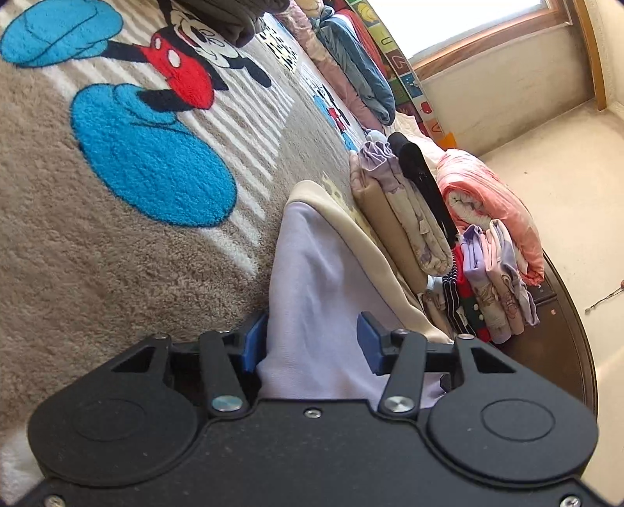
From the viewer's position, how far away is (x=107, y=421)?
0.045 meters

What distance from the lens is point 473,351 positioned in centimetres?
8.1

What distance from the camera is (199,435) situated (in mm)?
49

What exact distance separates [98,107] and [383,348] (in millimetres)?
169

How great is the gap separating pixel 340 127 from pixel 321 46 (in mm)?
588

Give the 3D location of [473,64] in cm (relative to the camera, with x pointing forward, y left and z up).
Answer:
(132.4, -99.1, 115.5)

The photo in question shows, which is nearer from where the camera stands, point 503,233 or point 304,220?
point 304,220

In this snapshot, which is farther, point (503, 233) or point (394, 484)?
point (503, 233)

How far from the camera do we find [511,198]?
931 mm

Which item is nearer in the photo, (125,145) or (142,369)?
(142,369)

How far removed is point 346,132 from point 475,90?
1.430 meters

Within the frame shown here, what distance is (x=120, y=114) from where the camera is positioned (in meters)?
0.113

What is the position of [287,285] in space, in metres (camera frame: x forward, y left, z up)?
(0.153, 0.014, -0.018)

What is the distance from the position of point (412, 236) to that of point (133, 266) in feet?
1.438

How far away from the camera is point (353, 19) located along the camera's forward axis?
109.0cm

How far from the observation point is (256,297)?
153 mm

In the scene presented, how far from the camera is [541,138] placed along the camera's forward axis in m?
1.481

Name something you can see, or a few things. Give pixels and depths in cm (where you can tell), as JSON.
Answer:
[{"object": "lilac garment", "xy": [316, 296]}, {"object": "rug", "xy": [78, 249], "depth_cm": 7.8}]
